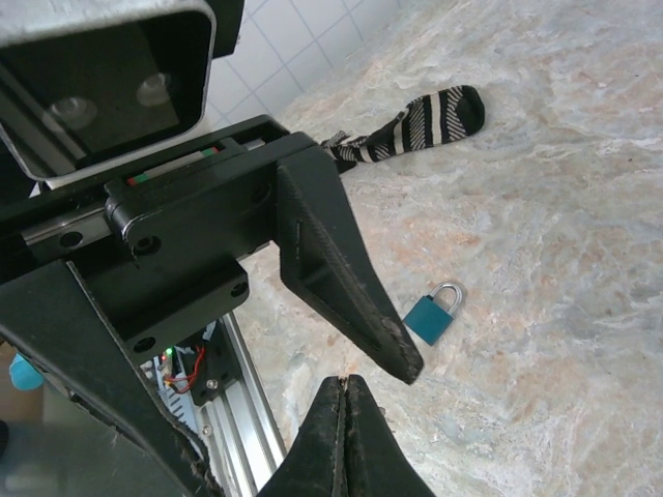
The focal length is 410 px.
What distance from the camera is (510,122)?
0.458 metres

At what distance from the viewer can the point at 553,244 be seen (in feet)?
1.239

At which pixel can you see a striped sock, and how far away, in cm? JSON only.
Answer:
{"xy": [414, 119], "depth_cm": 51.8}

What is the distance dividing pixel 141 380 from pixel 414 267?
0.362m

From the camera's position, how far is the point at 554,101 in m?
0.444

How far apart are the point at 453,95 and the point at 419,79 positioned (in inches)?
3.08

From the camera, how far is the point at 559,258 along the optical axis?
370mm

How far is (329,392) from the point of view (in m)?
0.081

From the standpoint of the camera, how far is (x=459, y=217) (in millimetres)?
435

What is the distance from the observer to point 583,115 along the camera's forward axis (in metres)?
0.421

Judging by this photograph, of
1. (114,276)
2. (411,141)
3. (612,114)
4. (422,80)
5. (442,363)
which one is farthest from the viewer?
(422,80)

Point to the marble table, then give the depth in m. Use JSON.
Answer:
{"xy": [539, 207], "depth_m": 0.399}

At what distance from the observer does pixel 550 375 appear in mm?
333

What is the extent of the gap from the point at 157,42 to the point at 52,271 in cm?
6.1

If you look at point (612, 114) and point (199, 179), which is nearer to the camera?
point (199, 179)

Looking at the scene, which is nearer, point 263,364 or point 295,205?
point 295,205

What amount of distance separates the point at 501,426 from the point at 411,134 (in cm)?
34.3

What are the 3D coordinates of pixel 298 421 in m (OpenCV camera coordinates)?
(-0.038, 0.178, 0.416)

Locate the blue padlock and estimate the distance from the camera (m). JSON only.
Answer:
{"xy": [433, 314], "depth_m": 0.389}

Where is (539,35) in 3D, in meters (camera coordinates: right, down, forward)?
(0.251, -0.263, 0.494)
